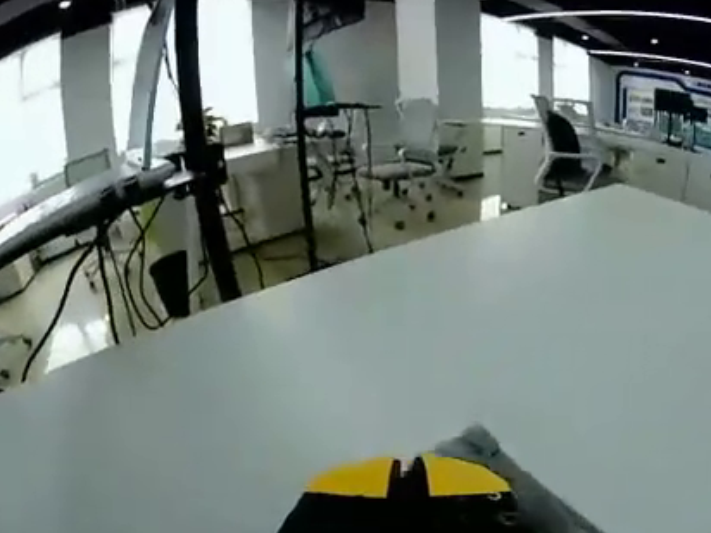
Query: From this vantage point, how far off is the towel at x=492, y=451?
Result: 14.7 cm
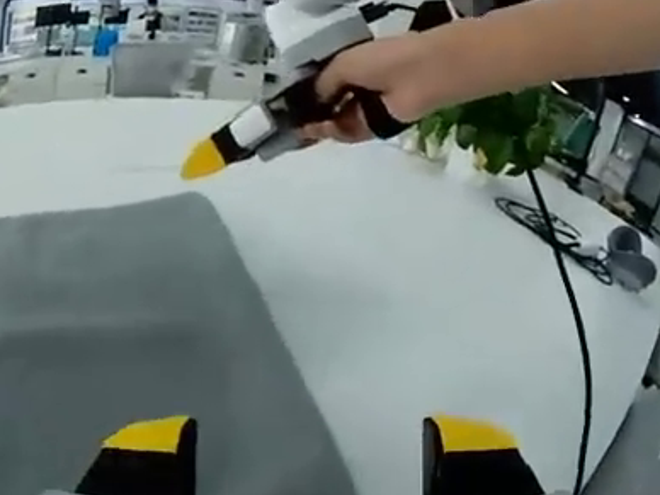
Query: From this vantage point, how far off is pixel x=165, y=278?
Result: 27.0 cm
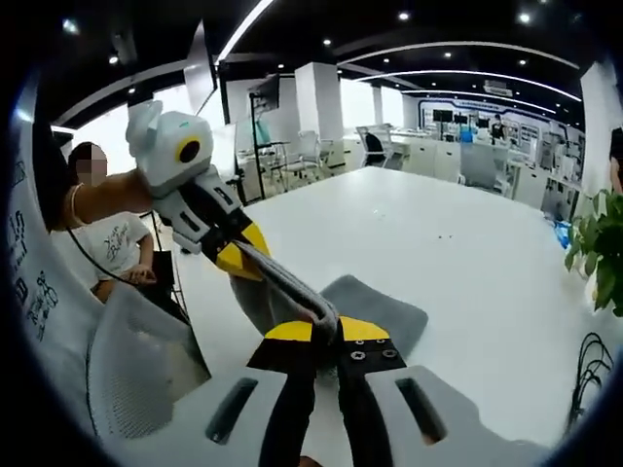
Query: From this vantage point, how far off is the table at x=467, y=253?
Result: 41.9 cm
